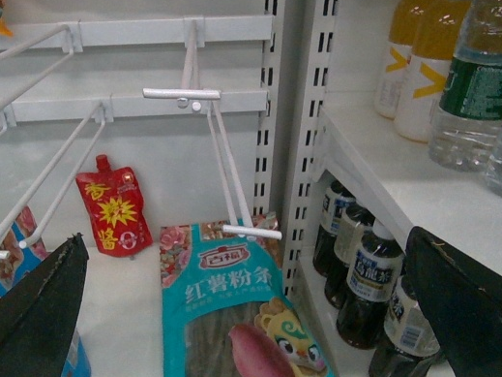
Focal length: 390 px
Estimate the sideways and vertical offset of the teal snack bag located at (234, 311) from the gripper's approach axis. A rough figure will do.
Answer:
Right: 3 centimetres and down: 34 centimetres.
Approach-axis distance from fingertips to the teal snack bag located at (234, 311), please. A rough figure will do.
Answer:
26 centimetres.
